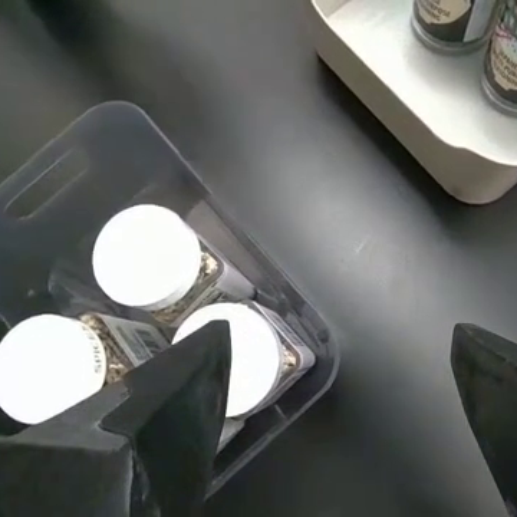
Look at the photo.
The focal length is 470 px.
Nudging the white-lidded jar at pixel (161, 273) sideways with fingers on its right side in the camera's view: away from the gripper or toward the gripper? away from the gripper
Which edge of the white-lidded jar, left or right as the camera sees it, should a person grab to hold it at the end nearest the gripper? right
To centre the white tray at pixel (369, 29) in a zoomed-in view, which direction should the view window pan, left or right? right
